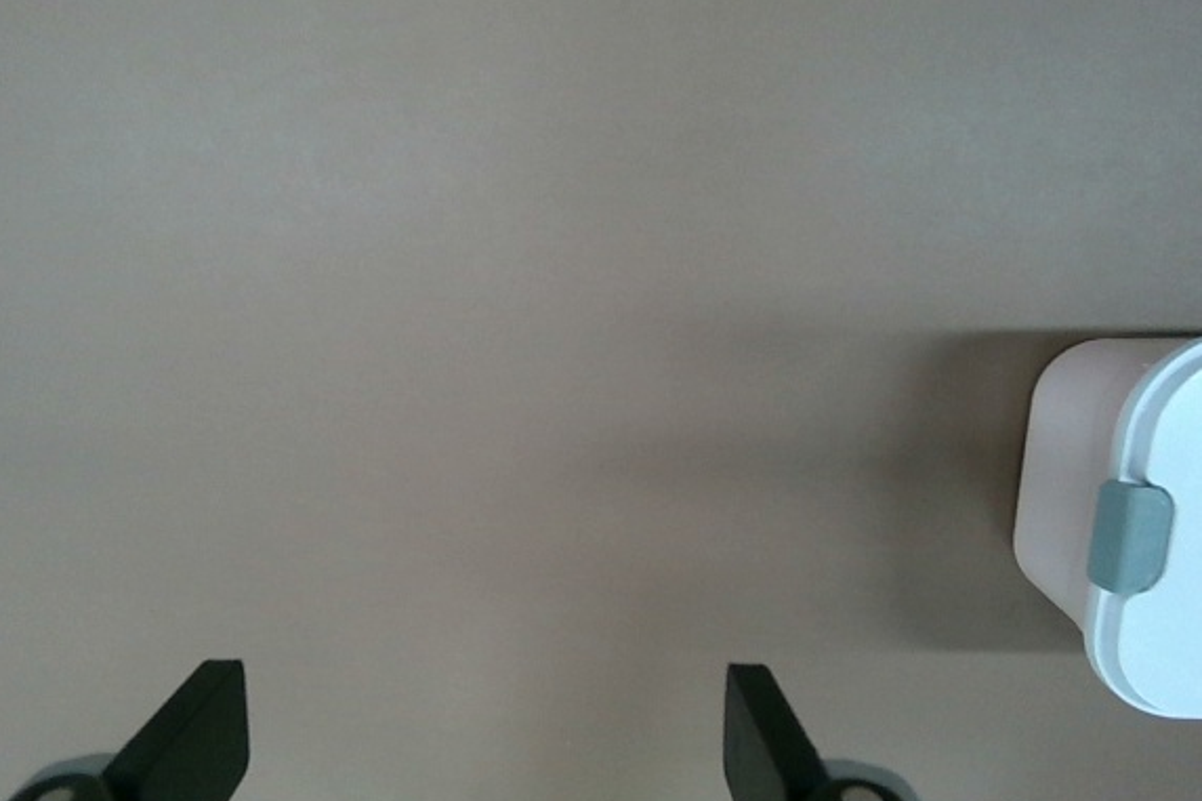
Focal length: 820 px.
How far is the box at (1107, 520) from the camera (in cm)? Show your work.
True span ≈ 22.3 cm
Edge pixels: (1107, 339), (1107, 684)
Apparent span = 684 − 339 = 345 px
Depth = focal length × true span ÷ apparent span = 820 × 22.3 ÷ 345 = 53.0 cm
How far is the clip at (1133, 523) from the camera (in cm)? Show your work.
True span ≈ 6.7 cm
Edge pixels: (1122, 595), (1140, 483)
Apparent span = √((1140 − 1122)² + (595 − 483)²) = 113 px
Depth = focal length × true span ÷ apparent span = 820 × 6.7 ÷ 113 = 48.6 cm
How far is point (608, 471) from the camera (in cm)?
62.3
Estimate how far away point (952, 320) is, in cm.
59.6
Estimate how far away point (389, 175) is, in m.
0.579
